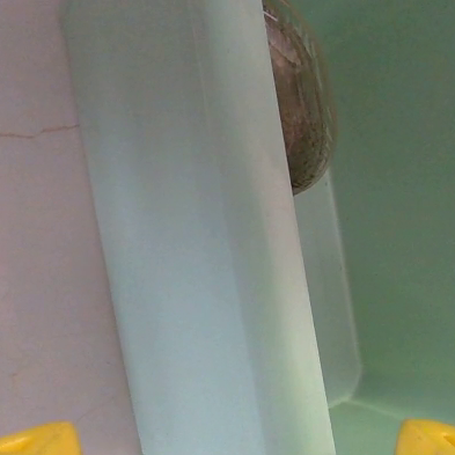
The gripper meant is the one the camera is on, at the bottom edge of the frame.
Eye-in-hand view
how much distance between gripper fingers and the pale mint-green rectangular plastic bin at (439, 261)
Report lengths in millimeters. Leave out the unit.
280

